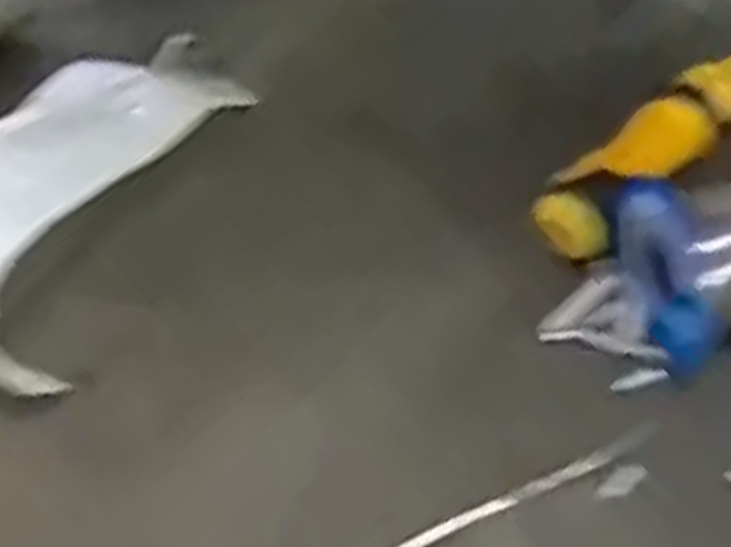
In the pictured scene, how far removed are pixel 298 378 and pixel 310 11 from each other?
0.657ft

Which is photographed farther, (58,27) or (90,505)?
(58,27)

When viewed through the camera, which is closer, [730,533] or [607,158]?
[730,533]

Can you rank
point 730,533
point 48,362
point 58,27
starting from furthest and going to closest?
point 58,27 > point 48,362 > point 730,533

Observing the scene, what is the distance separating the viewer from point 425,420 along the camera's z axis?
0.436 m

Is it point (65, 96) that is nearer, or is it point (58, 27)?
point (65, 96)

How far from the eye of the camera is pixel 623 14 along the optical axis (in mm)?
526

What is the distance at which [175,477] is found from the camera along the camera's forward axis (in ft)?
1.314

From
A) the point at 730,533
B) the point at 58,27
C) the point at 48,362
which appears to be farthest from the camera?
the point at 58,27

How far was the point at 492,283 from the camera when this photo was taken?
0.437 meters

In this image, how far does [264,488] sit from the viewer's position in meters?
0.409

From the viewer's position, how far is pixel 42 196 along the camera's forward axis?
43.5cm

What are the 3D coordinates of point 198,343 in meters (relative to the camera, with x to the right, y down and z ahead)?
(-0.058, 0.024, 0.441)

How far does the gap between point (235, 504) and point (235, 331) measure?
64 mm

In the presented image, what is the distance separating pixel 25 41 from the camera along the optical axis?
53.9cm

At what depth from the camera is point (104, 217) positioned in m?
0.486

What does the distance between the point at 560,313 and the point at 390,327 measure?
5.9 cm

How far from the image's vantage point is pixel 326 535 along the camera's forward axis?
16.58 inches

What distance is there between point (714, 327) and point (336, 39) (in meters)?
0.230

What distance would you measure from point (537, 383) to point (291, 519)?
3.95 inches

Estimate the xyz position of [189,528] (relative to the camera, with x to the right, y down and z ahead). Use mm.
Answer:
(-55, 79, 401)

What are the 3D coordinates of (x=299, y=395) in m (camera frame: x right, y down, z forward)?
(-0.021, 0.040, 0.415)

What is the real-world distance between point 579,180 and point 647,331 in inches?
2.27
